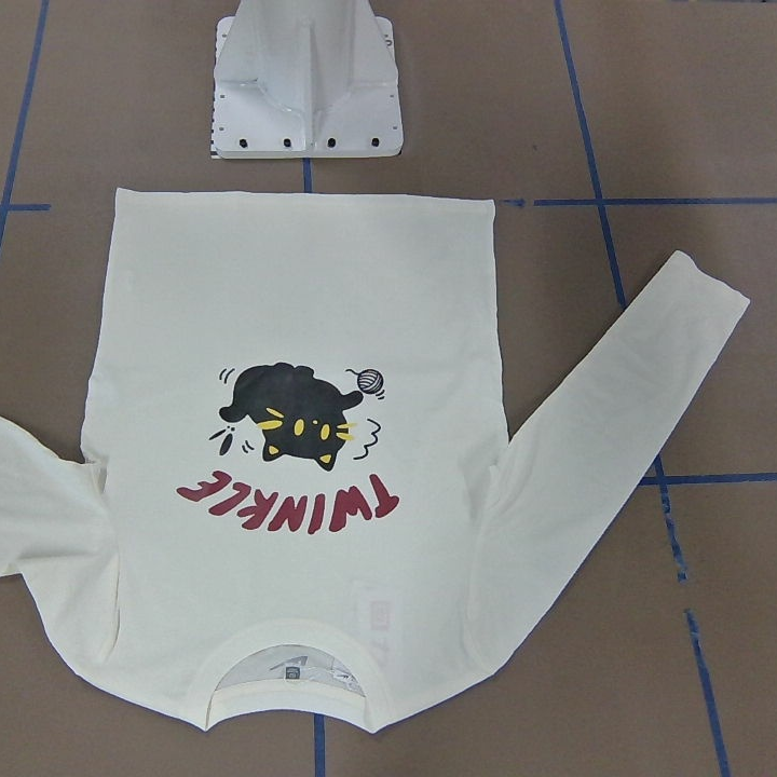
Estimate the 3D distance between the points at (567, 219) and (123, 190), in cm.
59.4
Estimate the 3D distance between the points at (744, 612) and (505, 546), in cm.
26.4
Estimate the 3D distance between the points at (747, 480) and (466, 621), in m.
0.372
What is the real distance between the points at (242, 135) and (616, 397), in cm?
60.4
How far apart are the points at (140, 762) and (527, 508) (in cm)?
47.0
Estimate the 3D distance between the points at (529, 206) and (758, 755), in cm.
69.4
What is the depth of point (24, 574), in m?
0.761
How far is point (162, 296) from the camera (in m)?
0.926
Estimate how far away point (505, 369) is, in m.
0.905
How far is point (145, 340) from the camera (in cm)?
89.9
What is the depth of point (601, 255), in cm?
98.7
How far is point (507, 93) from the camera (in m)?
1.106
